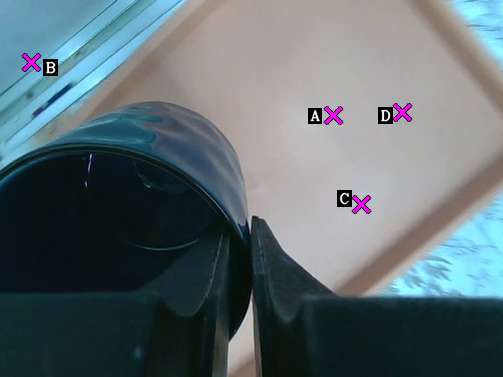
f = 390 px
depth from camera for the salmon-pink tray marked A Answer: About 0.278 m
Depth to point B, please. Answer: About 0.297 m
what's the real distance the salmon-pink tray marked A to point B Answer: About 0.235 m
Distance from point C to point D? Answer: About 0.072 m
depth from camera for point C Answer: About 0.291 m
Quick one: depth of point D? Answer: About 0.277 m
